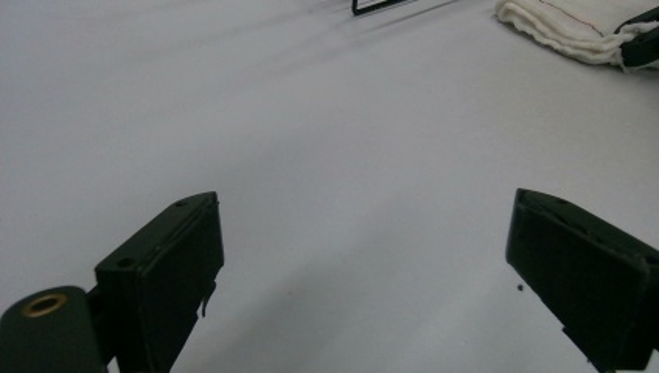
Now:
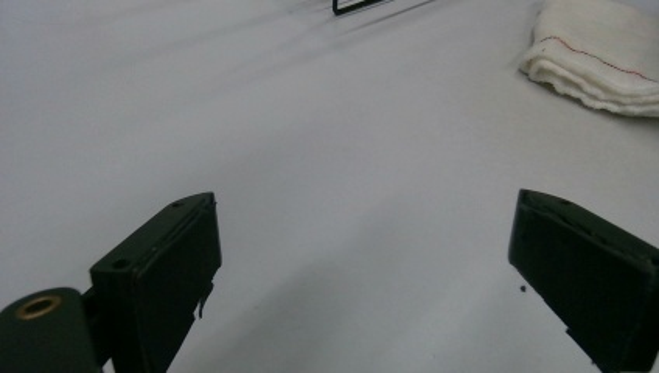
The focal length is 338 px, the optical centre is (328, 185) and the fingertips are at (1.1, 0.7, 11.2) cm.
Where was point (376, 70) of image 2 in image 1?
[396, 68]
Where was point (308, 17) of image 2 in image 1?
[327, 17]
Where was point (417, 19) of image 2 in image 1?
[435, 20]
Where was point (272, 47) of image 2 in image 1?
[293, 45]
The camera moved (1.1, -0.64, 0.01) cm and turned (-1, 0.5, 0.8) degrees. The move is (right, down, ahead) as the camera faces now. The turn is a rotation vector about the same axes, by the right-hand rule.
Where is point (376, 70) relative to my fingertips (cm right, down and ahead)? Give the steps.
Match in image 1: (396, 68)
Lens distortion: small
Without the rotation = (396, 68) rotated by (1, -0.5, -0.8) degrees = (392, 61)
Shift in x = 392 - 376 = 16 px
Pixels from centre = 392 - 328 = 64 px
Depth = (focal length * move right - pixels from centre * move ahead) / shift = (338 * 1.1 - 64 * 0.01) / 16 = (371.8 - 0.64) / 16 = 371.16 / 16 = 23.2 cm
Right of the camera = (x - centre x) * depth / focal length = (376 - 328) * 23.2 / 338 = 3.3 cm
Down from the camera = (y - centre y) * depth / focal length = (70 - 185) * 23.2 / 338 = -7.9 cm
From the fingertips = (right, down, depth) - fingertips = (3.3, -7.9, 23.2) - (1.1, 0.7, 11.2) = (2.2, -8.6, 12.0) cm
Between the fingers? no
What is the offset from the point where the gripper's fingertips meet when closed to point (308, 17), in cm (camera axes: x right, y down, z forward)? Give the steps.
Match in image 1: (327, 17)
Lens distortion: small
Without the rotation = (327, 17) rotated by (1, -0.5, -0.8) degrees = (322, 10)
Shift in x = 322 - 308 = 14 px
Pixels from centre = 322 - 328 = -6 px
Depth = (focal length * move right - pixels from centre * move ahead) / shift = (338 * 1.1 - (-6) * 0.01) / 14 = (371.8 - (-0.06)) / 14 = 371.86 / 14 = 26.6 cm
Right of the camera = (x - centre x) * depth / focal length = (308 - 328) * 26.6 / 338 = -1.6 cm
Down from the camera = (y - centre y) * depth / focal length = (17 - 185) * 26.6 / 338 = -13.2 cm
From the fingertips = (right, down, depth) - fingertips = (-1.6, -13.2, 26.6) - (1.1, 0.7, 11.2) = (-2.7, -13.9, 15.4) cm
Between the fingers? no
